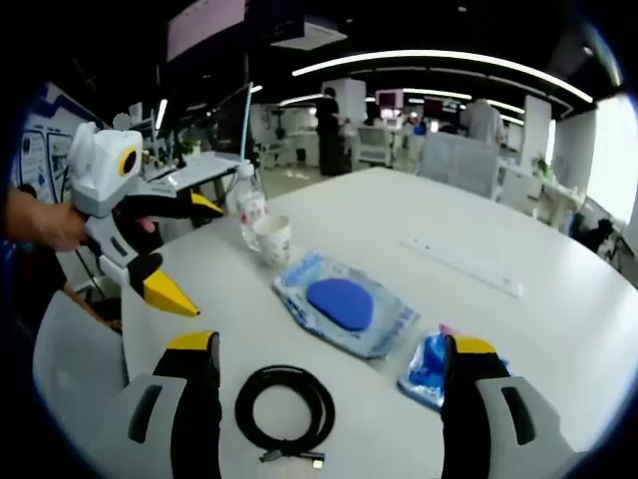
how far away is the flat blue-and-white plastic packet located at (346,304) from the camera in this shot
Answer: 29.1 cm
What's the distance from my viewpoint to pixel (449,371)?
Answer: 7.0 cm
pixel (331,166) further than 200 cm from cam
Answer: Yes
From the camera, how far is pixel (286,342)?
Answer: 25.3 cm
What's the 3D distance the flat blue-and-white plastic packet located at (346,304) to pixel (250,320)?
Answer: 14.2 cm
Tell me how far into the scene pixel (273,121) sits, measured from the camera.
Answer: 448.6 cm
